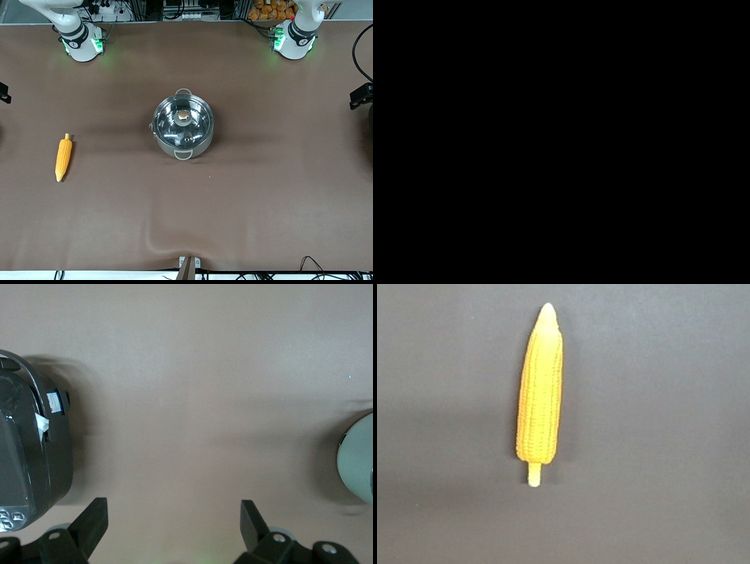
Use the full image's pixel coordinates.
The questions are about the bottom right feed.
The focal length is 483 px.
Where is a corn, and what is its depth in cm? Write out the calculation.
Position in the image: (541, 395)
Endpoints: (534, 486), (545, 305)
Span in the image = √((545 - 534)² + (486 - 305)²) = 181 px
Physical span ≈ 20.9 cm
Depth = focal length × physical span / span in the image = 483 × 20.9 / 181 = 55.8 cm
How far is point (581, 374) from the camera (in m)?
0.57
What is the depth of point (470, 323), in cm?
56.0
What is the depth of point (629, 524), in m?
0.60
